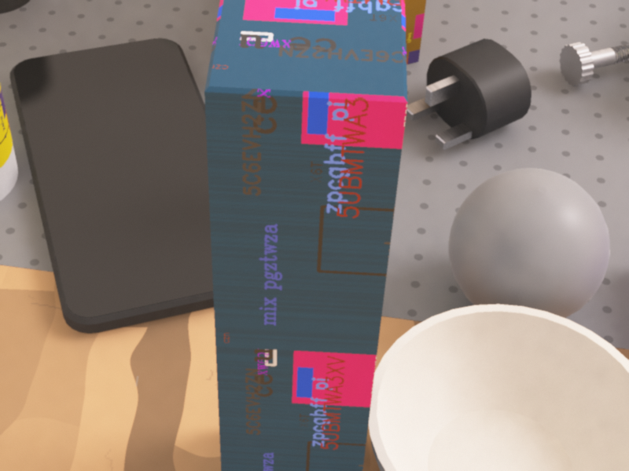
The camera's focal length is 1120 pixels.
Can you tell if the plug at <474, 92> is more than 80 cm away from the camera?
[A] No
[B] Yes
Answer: A
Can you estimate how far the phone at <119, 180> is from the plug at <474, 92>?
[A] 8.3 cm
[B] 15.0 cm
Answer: B
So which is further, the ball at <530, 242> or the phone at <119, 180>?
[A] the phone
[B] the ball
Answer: A
